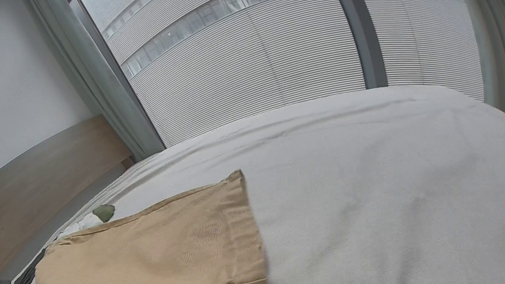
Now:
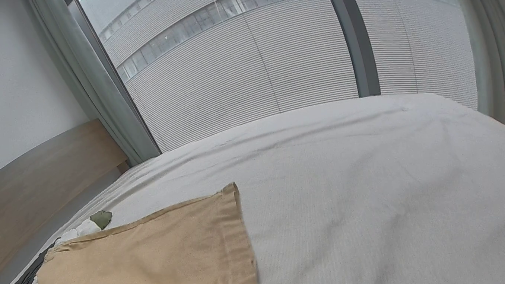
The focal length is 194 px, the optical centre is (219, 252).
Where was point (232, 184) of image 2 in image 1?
[238, 171]
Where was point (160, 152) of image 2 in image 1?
[165, 147]
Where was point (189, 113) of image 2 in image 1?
[193, 108]
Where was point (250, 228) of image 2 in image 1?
[258, 214]
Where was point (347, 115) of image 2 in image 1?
[356, 105]
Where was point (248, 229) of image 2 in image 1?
[256, 216]
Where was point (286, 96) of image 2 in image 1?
[293, 89]
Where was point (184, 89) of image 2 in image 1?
[188, 84]
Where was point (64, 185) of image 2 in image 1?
[69, 181]
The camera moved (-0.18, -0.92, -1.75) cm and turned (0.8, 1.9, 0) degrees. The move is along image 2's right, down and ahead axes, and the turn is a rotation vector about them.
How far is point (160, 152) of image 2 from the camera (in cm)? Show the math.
Match in image 1: (165, 147)
Lens distortion: too large to triangulate
Estimated depth ≈ 126.9 cm
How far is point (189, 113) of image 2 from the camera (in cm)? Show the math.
Match in image 1: (193, 108)
Lens distortion: too large to triangulate
Estimated depth ≈ 106.1 cm
